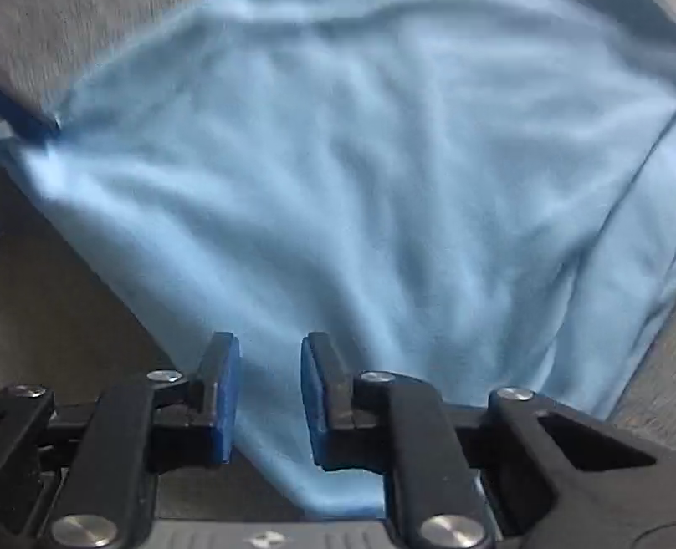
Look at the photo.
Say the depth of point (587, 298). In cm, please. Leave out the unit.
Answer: 19.7
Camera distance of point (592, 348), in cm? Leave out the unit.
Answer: 19.0
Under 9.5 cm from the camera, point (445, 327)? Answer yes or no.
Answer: no
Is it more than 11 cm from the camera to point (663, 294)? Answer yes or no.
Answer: yes
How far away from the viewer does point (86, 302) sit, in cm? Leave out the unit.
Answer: 20.2
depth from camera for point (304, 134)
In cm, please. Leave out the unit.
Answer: 22.1
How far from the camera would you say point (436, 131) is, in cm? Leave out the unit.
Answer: 22.4
